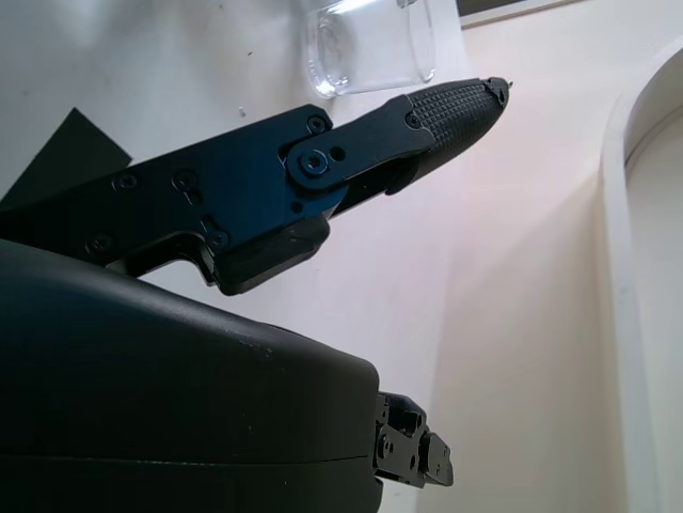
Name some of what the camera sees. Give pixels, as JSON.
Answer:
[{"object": "cup", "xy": [368, 48]}]

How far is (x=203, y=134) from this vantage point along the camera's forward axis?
22.5 centimetres

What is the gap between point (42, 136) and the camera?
15.7 cm
